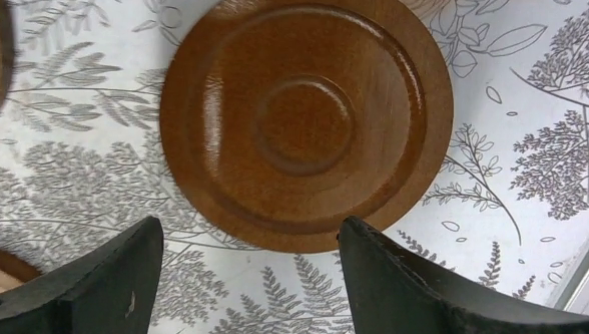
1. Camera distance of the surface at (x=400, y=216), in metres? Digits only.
0.180
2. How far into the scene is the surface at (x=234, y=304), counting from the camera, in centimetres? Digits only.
21.5
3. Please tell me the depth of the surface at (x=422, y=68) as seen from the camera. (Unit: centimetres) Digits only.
15.6
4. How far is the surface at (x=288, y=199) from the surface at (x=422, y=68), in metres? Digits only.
0.070
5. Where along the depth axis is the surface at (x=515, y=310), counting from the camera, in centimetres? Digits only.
7.1
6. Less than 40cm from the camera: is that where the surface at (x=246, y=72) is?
yep
